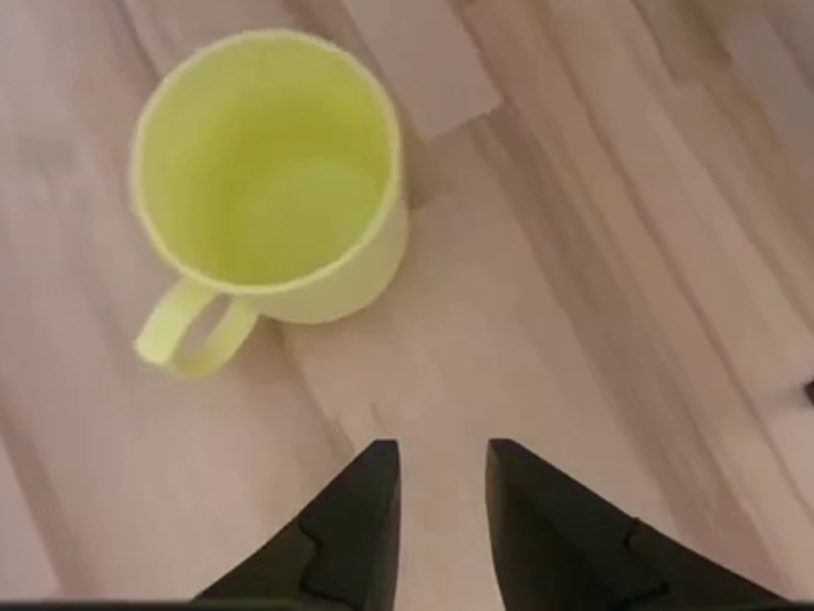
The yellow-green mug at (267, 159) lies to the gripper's left.
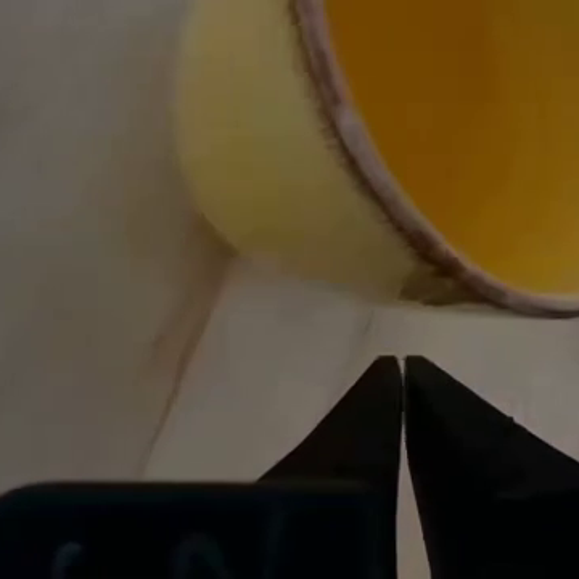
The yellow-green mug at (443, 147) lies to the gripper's right.
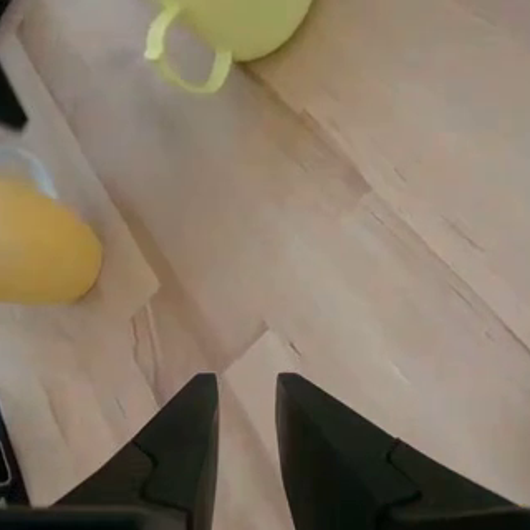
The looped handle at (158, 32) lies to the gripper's left.
